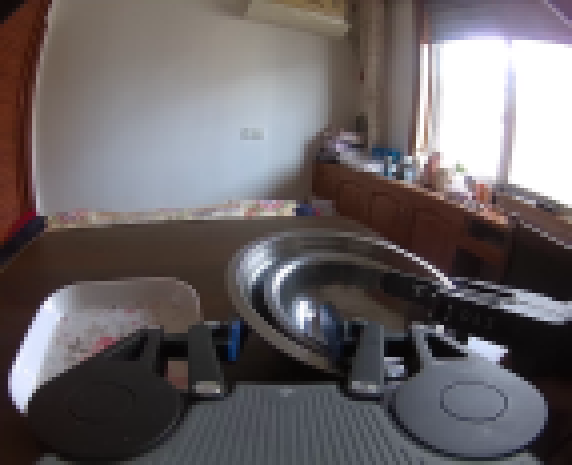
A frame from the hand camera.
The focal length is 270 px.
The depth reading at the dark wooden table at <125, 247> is 33.2 centimeters.
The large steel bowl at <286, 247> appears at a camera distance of 20.7 centimeters.
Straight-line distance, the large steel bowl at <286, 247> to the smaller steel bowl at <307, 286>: 3.4 centimeters.
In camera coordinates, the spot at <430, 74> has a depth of 145.8 centimeters.
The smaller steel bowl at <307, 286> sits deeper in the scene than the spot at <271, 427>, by 15.7 centimeters.
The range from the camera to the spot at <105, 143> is 152.9 centimeters.
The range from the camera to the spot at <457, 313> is 14.2 centimeters.
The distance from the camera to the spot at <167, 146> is 175.1 centimeters.
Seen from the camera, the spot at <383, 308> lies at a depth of 20.6 centimeters.
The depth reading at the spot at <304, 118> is 206.7 centimeters.
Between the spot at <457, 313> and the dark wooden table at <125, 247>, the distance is 39.5 centimeters.
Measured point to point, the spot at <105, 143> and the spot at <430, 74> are 247.7 centimeters apart.
